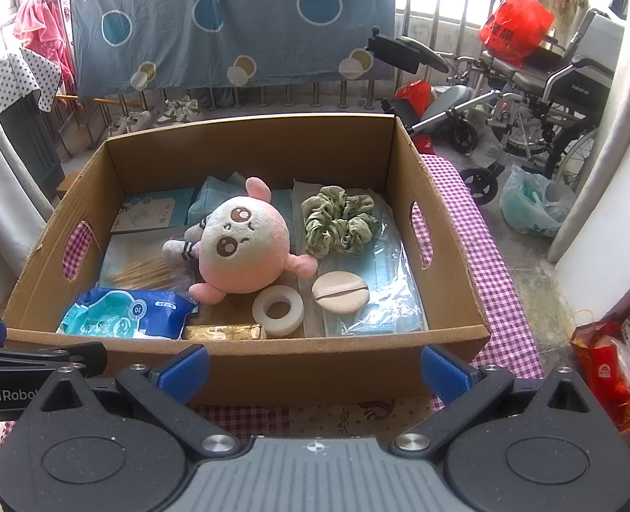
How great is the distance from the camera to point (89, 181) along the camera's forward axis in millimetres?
322

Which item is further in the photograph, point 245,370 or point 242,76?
point 242,76

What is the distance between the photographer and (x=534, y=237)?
1.050 m

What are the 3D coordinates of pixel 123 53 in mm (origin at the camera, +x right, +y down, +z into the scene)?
(-1023, -1098, 1325)

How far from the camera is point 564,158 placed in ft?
2.888

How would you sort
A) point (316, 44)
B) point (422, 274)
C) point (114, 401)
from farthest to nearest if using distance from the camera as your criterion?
point (316, 44) > point (422, 274) > point (114, 401)

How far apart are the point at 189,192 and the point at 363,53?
1.411m

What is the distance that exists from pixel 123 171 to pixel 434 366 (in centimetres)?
43.1

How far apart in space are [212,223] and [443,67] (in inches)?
44.54

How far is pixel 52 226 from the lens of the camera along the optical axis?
0.840 feet

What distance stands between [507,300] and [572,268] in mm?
801

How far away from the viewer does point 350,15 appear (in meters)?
1.258

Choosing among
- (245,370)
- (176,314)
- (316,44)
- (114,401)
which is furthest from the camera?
(316,44)

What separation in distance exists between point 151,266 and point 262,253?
0.143 metres

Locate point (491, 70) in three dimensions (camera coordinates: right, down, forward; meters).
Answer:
(0.705, -0.755, 1.053)

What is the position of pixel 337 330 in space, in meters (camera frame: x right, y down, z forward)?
(0.020, 0.066, 0.292)

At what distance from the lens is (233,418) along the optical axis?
0.251m

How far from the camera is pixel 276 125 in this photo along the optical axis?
1.182ft

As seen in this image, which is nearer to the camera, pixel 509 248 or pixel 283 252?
pixel 283 252

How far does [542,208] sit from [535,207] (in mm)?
28

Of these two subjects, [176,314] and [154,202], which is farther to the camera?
[154,202]

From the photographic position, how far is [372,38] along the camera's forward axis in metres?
1.008

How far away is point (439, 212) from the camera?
0.877ft
